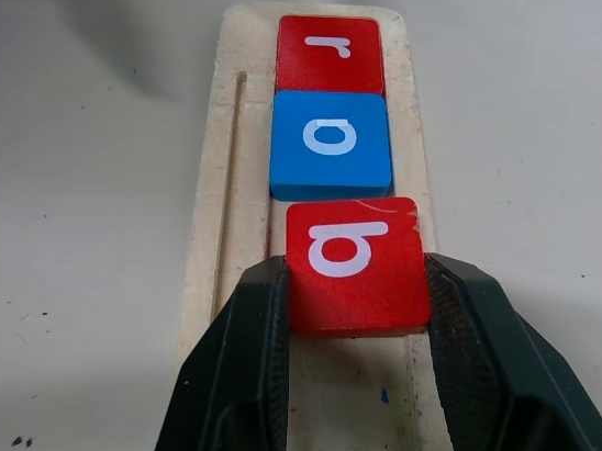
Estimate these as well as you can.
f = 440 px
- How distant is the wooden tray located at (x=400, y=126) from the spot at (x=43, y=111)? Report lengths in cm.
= 10.6
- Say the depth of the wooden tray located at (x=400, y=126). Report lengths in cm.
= 12.2
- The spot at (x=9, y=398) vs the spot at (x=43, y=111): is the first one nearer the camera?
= Yes
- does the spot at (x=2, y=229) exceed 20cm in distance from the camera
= No
